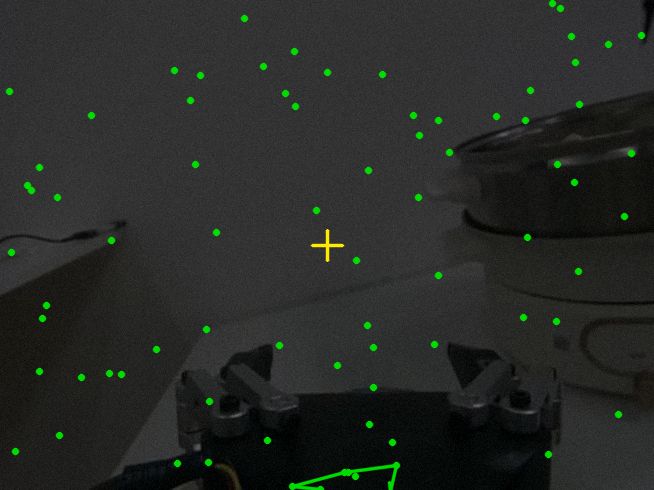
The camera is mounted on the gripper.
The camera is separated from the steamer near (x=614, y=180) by 0.293 m.
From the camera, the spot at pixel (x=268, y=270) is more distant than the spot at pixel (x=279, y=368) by 0.201 m.
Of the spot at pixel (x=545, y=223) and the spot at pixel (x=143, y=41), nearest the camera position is the spot at pixel (x=545, y=223).
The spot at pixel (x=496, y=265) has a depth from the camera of 0.407 m.
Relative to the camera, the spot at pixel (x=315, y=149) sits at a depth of 0.711 m.
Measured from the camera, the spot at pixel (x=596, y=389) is 0.362 m away.
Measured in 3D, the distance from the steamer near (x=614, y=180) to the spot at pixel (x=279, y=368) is 0.426 m.
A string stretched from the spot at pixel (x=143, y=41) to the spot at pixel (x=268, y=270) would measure 0.410 m.
